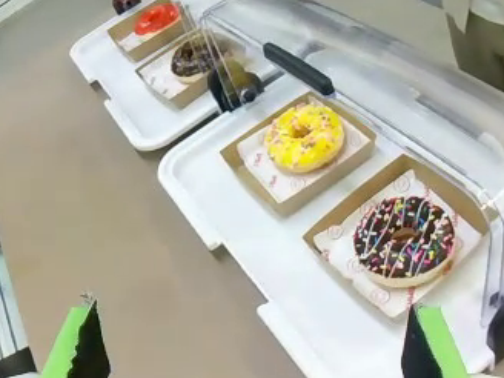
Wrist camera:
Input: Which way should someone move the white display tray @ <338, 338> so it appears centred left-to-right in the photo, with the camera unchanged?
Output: left
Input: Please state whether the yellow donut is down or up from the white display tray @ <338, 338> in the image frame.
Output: up
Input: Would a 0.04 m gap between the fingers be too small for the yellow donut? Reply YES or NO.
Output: YES.
